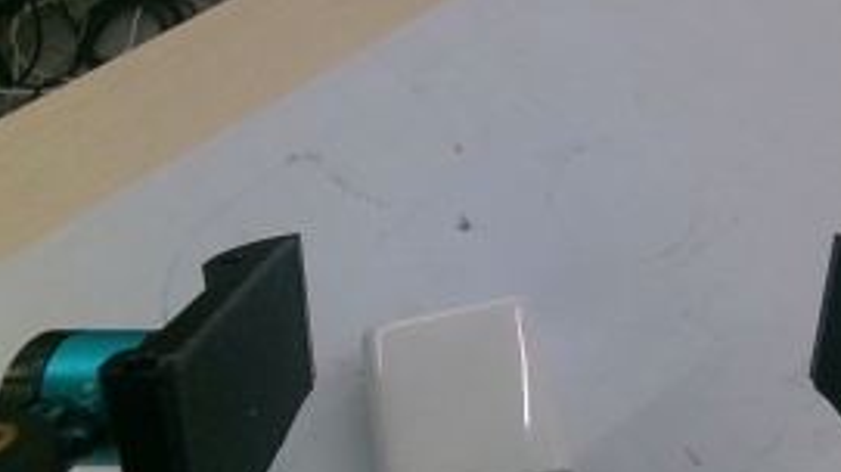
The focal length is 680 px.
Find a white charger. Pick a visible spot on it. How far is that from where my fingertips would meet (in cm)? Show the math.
Where the fingertips would meet: pixel (563, 278), depth ≈ 11.2 cm
White charger: pixel (463, 405), depth ≈ 16.7 cm
Forward = object depth - fingertip depth = 16.7 - 11.2 = 5.5 cm
Right of the fingertips ≈ -2.0 cm
Down from the fingertips ≈ 3.2 cm
Total distance = sqrt(forward^2 + right^2 + down^2) = sqrt(5.5^2 + (-2.0)^2 + 3.2^2) = 6.7 cm
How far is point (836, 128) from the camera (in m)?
0.241
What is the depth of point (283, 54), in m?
0.279
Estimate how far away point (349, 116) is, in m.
0.251
